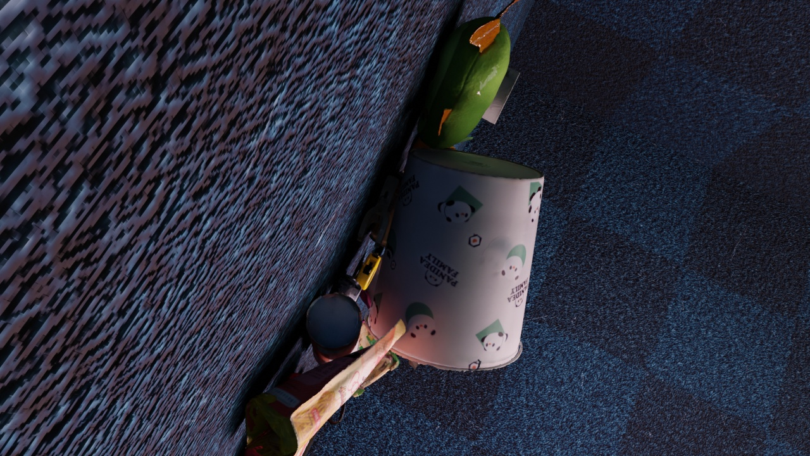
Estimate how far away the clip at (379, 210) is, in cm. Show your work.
Edge pixels: (388, 175), (362, 240)
Physical size across the view ≈ 9.7 cm
Size in pixels = √((388 − 362)² + (240 − 175)²) = 70 px
Focal length ≈ 580 px
Distance from the camera = focal length × physical size / size in pixels = 580 × 9.7 / 70 = 80.4 cm
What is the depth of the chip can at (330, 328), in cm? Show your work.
Edge pixels: (330, 293), (330, 361)
Physical size across the view ≈ 9.2 cm
Size in pixels = 361 − 293 = 68 px
Distance from the camera = focal length × physical size / size in pixels = 580 × 9.2 / 68 = 78.5 cm
